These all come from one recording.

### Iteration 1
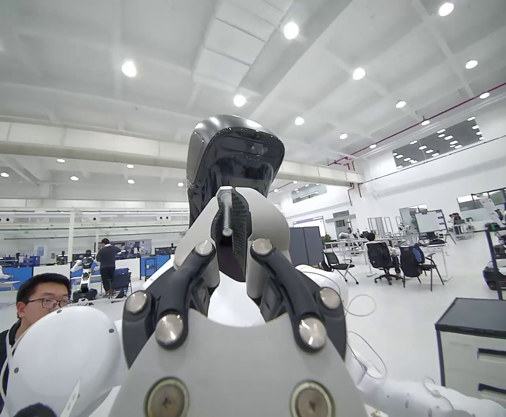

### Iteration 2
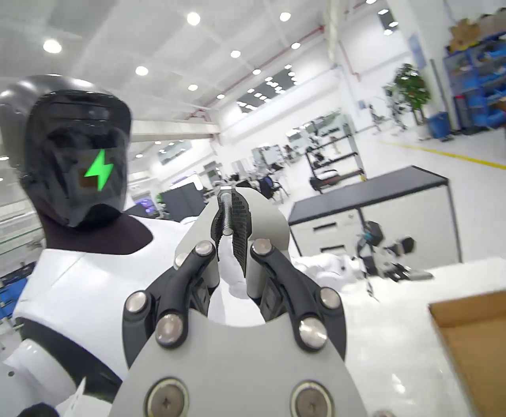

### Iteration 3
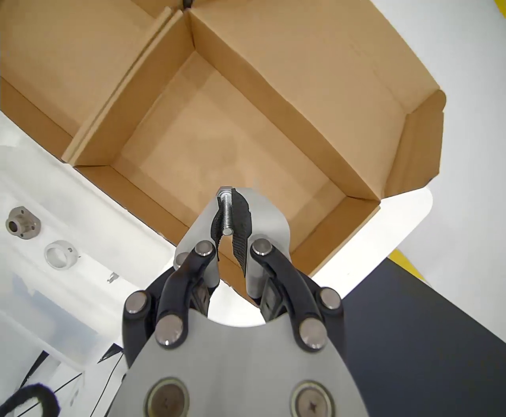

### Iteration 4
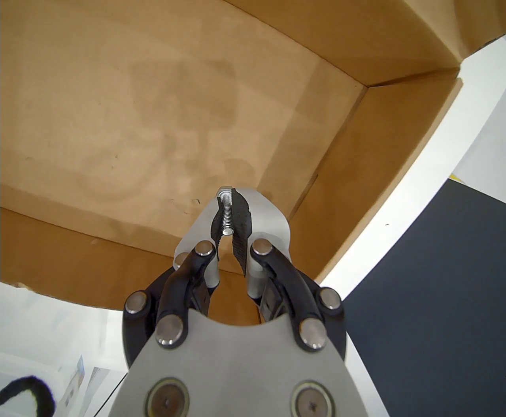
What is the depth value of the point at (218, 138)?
Somewhere near 14.3 centimeters.
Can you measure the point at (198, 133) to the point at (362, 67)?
Approximately 11.8 centimeters.
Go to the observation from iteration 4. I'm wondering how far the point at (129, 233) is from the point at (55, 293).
Just about 6.5 centimeters.
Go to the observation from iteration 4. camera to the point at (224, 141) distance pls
Close to 14.4 centimeters.
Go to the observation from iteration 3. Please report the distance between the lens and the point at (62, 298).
Around 33.3 centimeters.
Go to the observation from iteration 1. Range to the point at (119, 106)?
About 395.1 centimeters from the camera.
